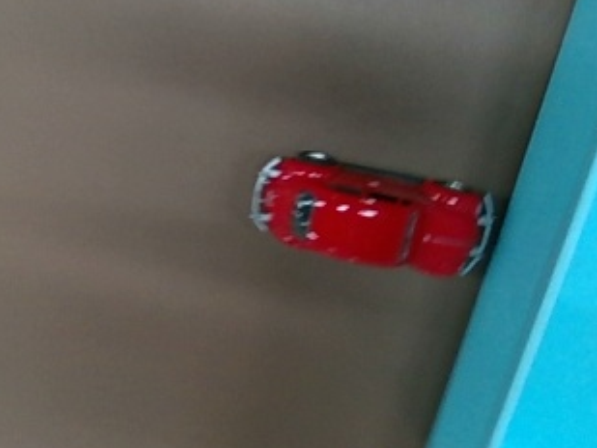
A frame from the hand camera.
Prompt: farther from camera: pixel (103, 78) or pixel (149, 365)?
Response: Pixel (149, 365) sits farther back.

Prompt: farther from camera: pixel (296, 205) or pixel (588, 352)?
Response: Pixel (588, 352) sits farther back.

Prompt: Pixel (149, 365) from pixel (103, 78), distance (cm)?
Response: Around 16.7 centimeters, point to point.

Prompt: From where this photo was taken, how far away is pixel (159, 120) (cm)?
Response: About 37.3 centimeters.

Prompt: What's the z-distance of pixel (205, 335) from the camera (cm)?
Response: That's 41.8 centimeters.

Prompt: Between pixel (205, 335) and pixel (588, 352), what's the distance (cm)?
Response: 20.3 centimeters or so.

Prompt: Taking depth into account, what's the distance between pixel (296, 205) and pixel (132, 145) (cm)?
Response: That's roughly 9.0 centimeters.

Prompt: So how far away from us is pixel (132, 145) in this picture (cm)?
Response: About 37.8 centimeters from the camera.

